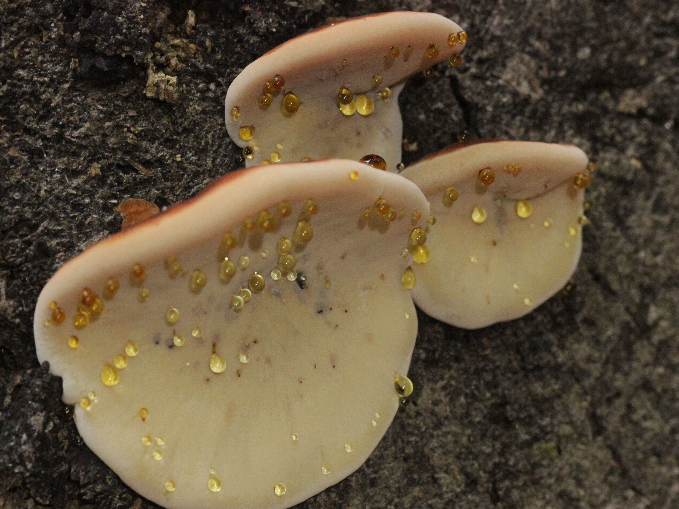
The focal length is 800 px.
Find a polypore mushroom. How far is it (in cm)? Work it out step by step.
Location: (241, 336)
Opposite edges: (85, 440), (426, 211)
Span in pixels = sqrt((426 - 85)^2 + (440 - 211)^2) = 411 px
Physical span ≈ 8.8 cm
Depth = focal length * physical span / span in pixels = 800 * 8.8 / 411 = 17.1 cm
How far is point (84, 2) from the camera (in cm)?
18.1
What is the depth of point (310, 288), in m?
0.181
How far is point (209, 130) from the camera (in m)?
0.192
